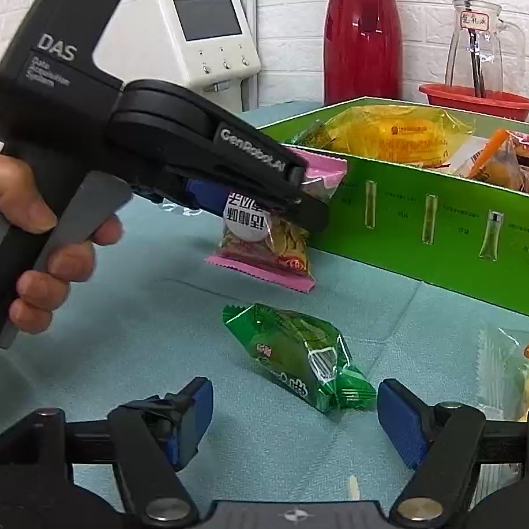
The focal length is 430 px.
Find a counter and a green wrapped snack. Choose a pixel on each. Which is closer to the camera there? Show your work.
Counter: at (158, 308), depth ≈ 23.8 cm
Green wrapped snack: at (297, 360), depth ≈ 16.7 cm
Compare the depths: 16.7 < 23.8
Closer to the camera: green wrapped snack
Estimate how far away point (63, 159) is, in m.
0.15
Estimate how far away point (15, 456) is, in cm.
6.7
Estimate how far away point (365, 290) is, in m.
0.24
